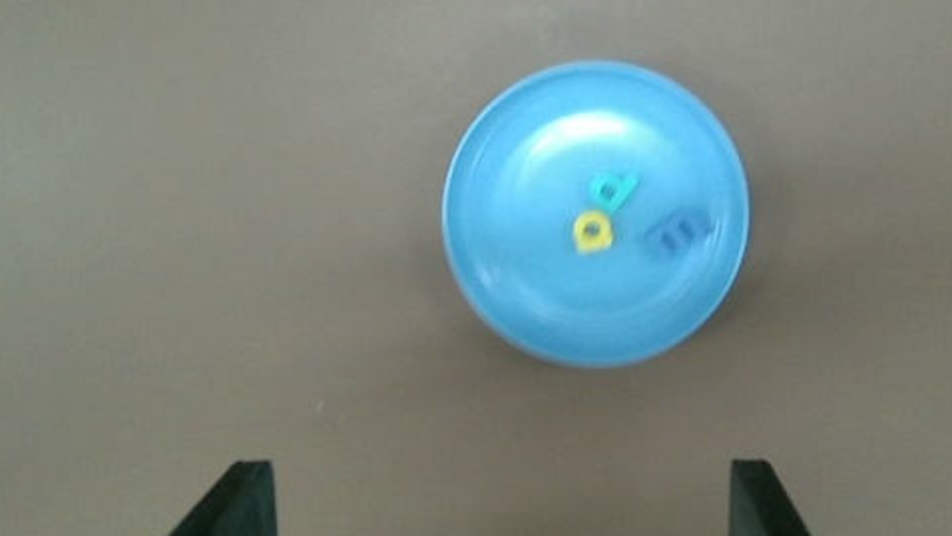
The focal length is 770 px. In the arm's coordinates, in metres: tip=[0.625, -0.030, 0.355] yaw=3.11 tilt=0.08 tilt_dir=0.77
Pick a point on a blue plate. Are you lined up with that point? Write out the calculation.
Blue plate: pixel (594, 206)
Going straight down, the gripper lands at: (569, 200)
Offset right in the image ≈ 0.017 m
Offset up in the image ≈ -0.004 m
Image right, in the arm's axes = (cos(yaw), sin(yaw)) = (cos(3.11), sin(3.11)) = (-1.000, 0.032)
Image up, in the arm's axes = (-sin(yaw), cos(yaw)) = (-0.032, -1.000)
Move = offset right × image right + offset up × image up = 0.017 × (-1.000, 0.032) + (-0.004) × (-0.032, -1.000) = (-0.017, 0.005) m
Target = tip + move = (0.625, -0.030) + (-0.017, 0.005) = (0.608, -0.025) m
Distance to move = √((-0.017)² + 0.005²) = 0.018 m
Lined up (within 0.02 m)? 0.018 < 0.02, so yes
